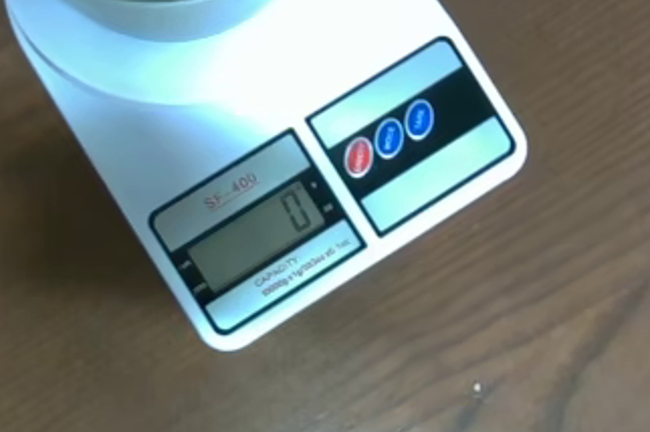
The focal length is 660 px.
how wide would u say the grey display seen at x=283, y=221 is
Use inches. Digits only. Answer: 0.8
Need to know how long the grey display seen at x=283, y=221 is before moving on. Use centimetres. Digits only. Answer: 5.1
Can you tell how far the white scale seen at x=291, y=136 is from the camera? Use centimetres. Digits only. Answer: 25.7
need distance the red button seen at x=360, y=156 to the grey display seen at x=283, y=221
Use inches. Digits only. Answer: 1.6
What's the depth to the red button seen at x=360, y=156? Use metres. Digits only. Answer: 0.257
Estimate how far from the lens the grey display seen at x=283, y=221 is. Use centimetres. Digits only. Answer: 25.5
